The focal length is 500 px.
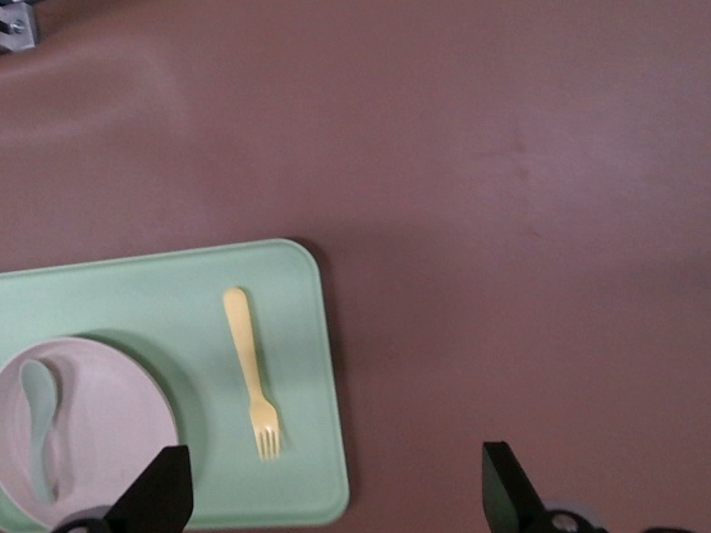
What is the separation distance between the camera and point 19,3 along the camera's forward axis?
44.0 cm

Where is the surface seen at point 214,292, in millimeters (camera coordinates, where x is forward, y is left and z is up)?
(454, 128, -23)

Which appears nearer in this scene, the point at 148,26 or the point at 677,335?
the point at 677,335

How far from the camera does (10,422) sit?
486 mm

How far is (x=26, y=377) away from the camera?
0.473 m

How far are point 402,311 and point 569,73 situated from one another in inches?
9.25

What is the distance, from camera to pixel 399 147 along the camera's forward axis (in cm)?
41.3

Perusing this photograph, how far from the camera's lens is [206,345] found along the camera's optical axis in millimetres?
461

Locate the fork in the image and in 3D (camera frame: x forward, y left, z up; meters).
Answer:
[251,371], at (0.455, 0.095, -0.096)

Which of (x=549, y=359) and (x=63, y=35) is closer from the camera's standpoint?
(x=549, y=359)

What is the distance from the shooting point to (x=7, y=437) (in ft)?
1.589

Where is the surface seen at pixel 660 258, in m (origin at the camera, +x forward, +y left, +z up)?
(0.391, -0.247, 0.006)

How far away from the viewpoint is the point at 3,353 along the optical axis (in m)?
0.494

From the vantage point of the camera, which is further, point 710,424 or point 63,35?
point 63,35

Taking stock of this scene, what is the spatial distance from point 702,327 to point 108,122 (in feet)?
1.776

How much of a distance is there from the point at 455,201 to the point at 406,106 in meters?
0.088

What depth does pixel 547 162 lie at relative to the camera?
0.395m

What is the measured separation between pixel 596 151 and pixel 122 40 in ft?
1.361
